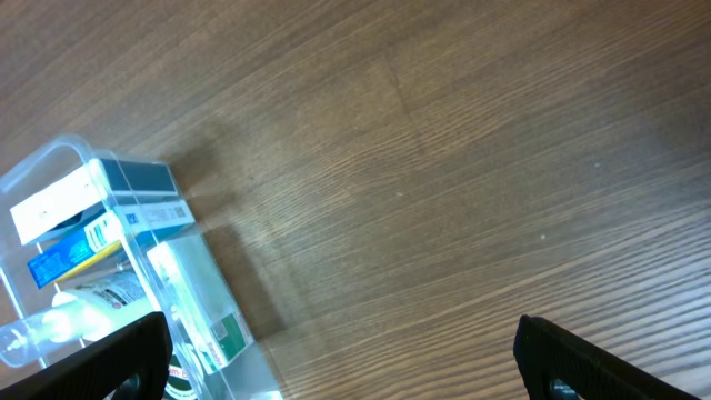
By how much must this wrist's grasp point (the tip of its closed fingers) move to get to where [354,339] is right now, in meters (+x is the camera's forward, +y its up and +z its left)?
(0.236, -0.095, -0.003)

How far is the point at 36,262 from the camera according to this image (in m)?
0.30

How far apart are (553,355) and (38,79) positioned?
0.54 meters

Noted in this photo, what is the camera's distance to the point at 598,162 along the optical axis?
279mm

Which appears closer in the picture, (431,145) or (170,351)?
(170,351)

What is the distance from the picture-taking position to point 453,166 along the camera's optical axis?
0.30 metres

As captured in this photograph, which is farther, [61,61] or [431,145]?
[61,61]

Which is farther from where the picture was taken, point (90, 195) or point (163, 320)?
point (90, 195)

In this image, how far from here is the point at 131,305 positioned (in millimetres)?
286

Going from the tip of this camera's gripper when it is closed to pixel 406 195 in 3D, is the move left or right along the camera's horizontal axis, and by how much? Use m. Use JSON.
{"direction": "right", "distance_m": 0.047}

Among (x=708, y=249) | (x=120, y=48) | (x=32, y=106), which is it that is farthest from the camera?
(x=32, y=106)

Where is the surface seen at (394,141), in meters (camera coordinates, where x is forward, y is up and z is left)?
(0.314, 0.050, -0.037)

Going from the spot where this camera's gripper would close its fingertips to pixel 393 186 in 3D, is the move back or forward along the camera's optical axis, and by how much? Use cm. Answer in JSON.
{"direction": "forward", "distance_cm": 22.1}

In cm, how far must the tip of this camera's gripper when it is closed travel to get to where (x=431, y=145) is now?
23.7

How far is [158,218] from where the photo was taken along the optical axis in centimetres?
31.6

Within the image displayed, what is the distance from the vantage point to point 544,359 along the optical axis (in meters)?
0.08

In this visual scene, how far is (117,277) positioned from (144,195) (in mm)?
72

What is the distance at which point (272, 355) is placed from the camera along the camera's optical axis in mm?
351

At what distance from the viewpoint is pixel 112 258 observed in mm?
314

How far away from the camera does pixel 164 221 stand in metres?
0.32

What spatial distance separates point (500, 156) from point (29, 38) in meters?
0.52

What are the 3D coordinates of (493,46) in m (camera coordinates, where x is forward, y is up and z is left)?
(0.292, 0.124, -0.115)

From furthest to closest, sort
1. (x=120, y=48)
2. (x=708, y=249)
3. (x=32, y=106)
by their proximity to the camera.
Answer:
(x=32, y=106), (x=120, y=48), (x=708, y=249)

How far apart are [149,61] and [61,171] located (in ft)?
0.47

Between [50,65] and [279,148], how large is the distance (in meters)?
0.29

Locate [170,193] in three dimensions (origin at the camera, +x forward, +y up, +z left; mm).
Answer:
(347, 5, 176)

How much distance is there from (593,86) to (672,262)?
0.15 m
